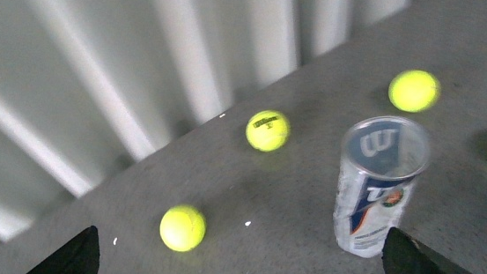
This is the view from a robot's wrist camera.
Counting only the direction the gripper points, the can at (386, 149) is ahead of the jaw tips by 233 mm.
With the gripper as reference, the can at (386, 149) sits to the right.
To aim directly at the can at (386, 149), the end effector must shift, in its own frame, down.
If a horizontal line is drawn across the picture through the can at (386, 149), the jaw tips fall below it.
